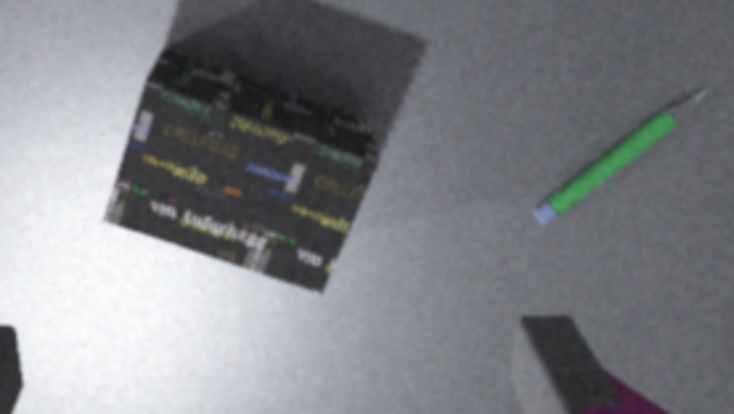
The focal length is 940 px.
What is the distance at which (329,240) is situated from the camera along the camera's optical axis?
1.284 ft

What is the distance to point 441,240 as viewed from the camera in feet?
1.484

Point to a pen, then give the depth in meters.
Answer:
(613, 160), 0.434 meters

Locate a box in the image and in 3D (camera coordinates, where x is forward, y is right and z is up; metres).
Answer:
(242, 173), at (0.377, -0.051, 0.013)

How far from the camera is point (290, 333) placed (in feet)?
1.531

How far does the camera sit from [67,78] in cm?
40.8

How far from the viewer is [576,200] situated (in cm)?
44.1

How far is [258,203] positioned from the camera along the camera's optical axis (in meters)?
0.383
